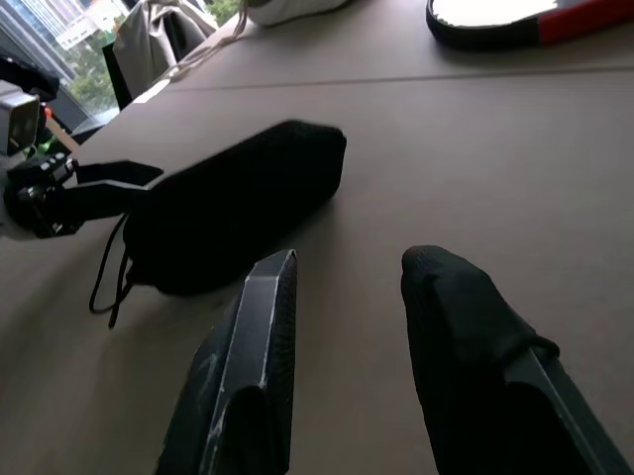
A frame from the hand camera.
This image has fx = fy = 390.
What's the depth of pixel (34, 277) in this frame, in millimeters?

374

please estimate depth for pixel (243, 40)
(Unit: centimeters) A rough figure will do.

62

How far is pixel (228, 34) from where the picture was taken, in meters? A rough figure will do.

0.69

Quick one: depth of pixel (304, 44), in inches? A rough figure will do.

18

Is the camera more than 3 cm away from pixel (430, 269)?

Yes.

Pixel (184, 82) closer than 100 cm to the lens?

Yes.

